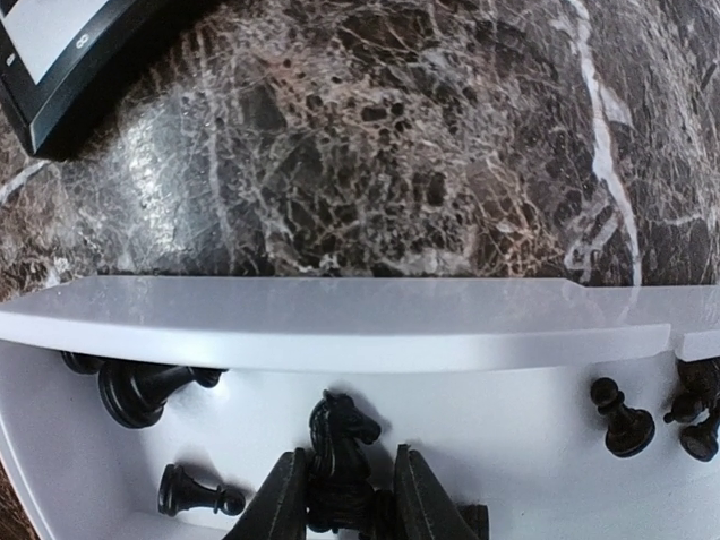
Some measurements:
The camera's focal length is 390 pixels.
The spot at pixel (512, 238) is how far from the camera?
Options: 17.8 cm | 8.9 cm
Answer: 8.9 cm
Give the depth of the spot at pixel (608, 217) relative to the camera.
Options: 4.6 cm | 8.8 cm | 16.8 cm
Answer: 8.8 cm
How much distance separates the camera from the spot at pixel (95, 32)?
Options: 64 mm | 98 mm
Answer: 64 mm
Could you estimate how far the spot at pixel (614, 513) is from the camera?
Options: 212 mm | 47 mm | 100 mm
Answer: 100 mm
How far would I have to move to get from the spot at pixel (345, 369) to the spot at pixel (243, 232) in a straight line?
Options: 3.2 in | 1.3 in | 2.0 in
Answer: 2.0 in
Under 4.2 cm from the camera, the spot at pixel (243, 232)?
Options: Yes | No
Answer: No
